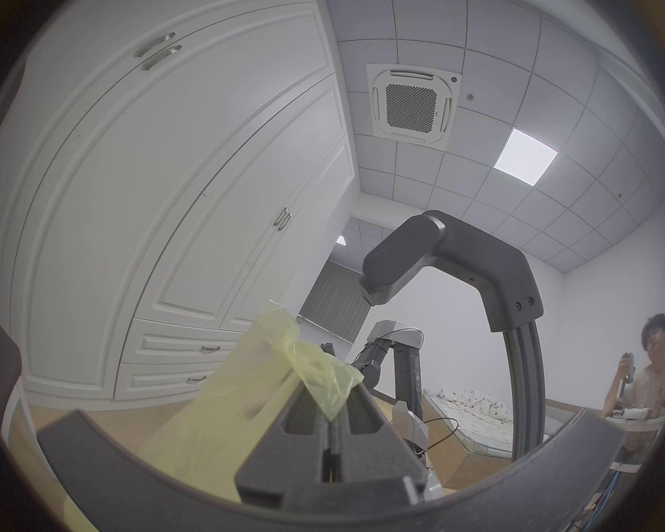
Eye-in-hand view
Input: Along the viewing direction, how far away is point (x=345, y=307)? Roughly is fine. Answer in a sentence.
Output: The estimated depth of point (x=345, y=307) from the camera is 685 cm.
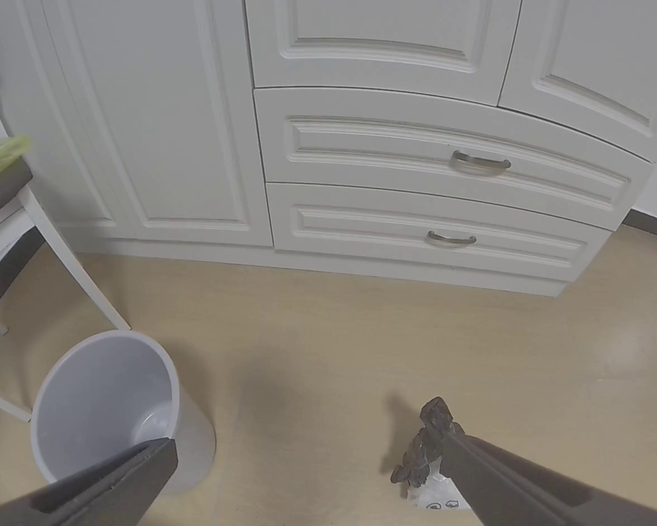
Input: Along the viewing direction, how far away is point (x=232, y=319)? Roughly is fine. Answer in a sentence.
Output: The estimated depth of point (x=232, y=319) from the camera is 64 cm.
